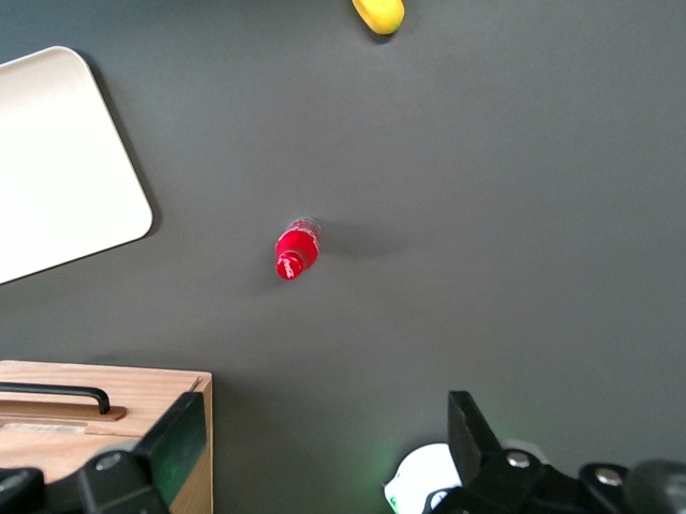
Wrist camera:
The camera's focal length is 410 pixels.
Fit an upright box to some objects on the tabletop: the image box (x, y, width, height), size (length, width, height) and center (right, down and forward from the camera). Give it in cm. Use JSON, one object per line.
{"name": "red bottle", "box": [275, 217, 45, 62], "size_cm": [4.3, 3.7, 18.3], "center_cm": [-5.3, -1.8, 51.6]}

